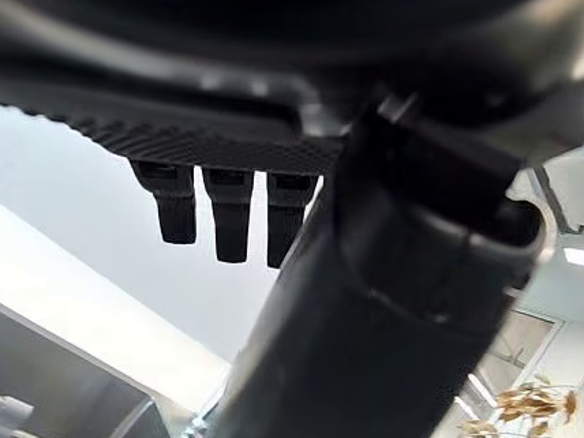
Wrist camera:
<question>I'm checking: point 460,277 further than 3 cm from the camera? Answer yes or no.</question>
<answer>yes</answer>
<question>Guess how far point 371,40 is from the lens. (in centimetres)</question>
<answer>roughly 4.7 cm</answer>
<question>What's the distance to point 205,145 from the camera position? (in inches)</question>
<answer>roughly 2.9 in</answer>
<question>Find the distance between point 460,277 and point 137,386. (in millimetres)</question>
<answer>roughly 497 mm</answer>
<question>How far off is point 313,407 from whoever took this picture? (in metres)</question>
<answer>roughly 0.058 m</answer>
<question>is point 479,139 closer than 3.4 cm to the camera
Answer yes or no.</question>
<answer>no</answer>
